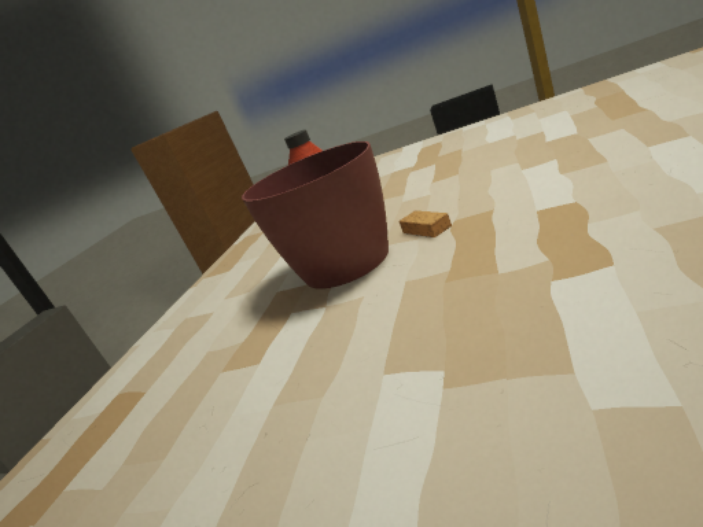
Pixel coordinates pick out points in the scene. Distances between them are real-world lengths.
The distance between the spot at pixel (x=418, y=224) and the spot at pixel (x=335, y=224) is 4.1 inches.
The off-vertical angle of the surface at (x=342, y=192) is 5°.
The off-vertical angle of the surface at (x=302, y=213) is 6°.
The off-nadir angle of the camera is 68°.
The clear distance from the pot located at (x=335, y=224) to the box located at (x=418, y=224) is 0.7 inches.
